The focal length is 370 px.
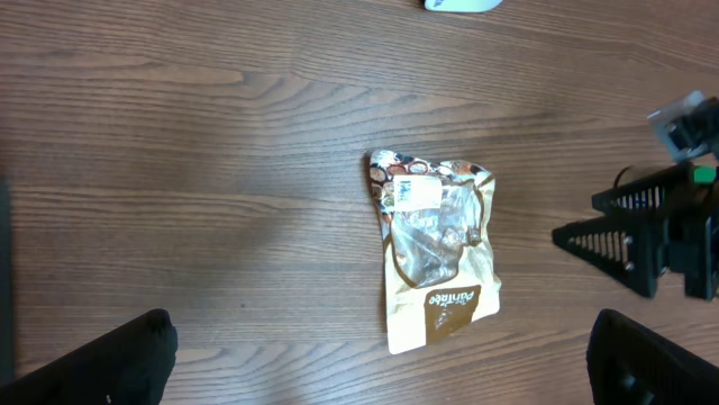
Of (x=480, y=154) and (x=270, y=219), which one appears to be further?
(x=480, y=154)

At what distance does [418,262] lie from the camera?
0.427m

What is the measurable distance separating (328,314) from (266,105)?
234mm

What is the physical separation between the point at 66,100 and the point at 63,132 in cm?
2.9

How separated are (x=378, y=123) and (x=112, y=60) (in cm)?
26.1

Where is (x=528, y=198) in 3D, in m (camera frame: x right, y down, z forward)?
(0.210, -0.006, 0.458)

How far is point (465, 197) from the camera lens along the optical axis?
1.388 feet

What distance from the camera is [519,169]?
45.1 centimetres

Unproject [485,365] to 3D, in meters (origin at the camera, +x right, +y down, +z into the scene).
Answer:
(0.159, 0.206, 0.463)

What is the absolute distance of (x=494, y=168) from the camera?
442 millimetres

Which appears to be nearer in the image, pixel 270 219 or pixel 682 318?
pixel 270 219

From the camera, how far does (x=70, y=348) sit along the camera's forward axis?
34.8 cm

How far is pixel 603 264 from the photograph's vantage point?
289 millimetres

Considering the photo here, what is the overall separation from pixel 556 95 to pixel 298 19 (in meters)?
0.325

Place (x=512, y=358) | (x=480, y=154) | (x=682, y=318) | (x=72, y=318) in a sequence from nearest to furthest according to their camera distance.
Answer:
1. (x=72, y=318)
2. (x=480, y=154)
3. (x=512, y=358)
4. (x=682, y=318)

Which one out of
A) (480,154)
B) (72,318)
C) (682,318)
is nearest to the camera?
(72,318)

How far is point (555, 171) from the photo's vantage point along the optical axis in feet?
1.523

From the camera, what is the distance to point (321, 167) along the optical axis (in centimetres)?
39.0

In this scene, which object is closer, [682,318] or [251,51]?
[251,51]

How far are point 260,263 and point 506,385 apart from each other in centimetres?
35.5

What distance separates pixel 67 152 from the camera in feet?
1.091

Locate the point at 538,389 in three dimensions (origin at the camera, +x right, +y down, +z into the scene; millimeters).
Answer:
(239, 251, 488)

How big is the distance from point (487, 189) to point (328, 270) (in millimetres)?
211
